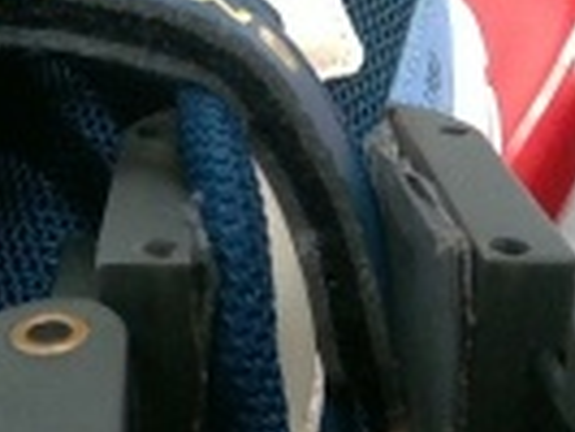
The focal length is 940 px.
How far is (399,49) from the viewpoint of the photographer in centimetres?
13.6

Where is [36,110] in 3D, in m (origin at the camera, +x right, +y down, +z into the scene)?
(-0.031, -0.013, 0.114)

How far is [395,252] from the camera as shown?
0.092 meters

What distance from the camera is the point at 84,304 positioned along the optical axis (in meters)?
0.072

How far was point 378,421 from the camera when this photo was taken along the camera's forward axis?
0.095 meters

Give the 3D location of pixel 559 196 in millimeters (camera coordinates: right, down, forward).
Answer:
(69, -6, 247)

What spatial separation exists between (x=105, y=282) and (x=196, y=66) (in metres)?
0.025

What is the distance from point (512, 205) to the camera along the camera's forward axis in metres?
0.085

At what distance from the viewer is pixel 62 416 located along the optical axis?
61 mm

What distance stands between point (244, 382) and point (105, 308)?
1.6 centimetres

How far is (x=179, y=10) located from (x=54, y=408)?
0.128 ft

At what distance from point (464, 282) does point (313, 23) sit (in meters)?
0.058

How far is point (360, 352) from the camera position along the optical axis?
0.307ft

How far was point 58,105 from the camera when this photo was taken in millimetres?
114

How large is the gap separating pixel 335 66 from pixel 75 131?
3.6cm

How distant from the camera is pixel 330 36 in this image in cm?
12.6

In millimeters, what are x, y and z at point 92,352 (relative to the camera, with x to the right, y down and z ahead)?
(-14, 10, 67)
